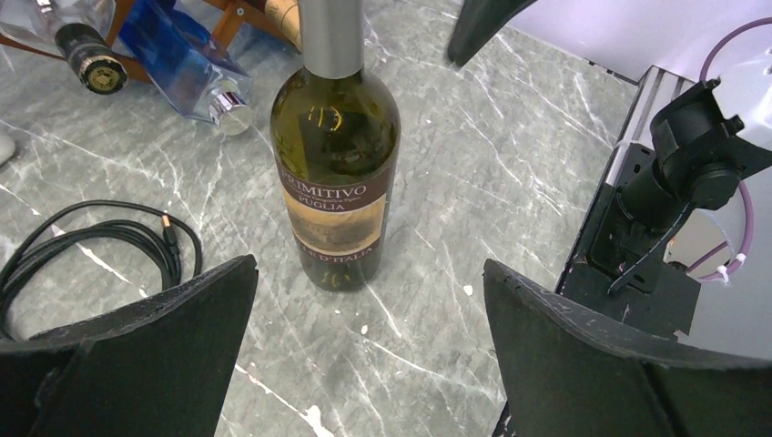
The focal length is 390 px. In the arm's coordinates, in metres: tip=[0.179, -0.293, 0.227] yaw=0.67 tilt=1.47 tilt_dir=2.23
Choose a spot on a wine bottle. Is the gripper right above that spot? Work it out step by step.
Wine bottle: at (333, 111)
Going straight down, the gripper lands at: (349, 382)
Gap right in the picture ≈ -0.021 m
Gap up in the picture ≈ 0.080 m
Picture right, in the arm's axes = (cos(yaw), sin(yaw)) = (cos(0.67), sin(0.67)) = (0.784, 0.621)
Picture up, in the arm's axes = (-sin(yaw), cos(yaw)) = (-0.621, 0.784)
Move = gap right · picture right + gap up · picture up = -0.021 · (0.784, 0.621) + 0.080 · (-0.621, 0.784) = (-0.066, 0.050) m
Goal = tip + move = (0.179, -0.293) + (-0.066, 0.050) = (0.113, -0.243) m
Distance to move = √((-0.066)² + 0.050²) = 0.083 m
Lined up (within 0.02 m)? 0.083 ≥ 0.02, so no
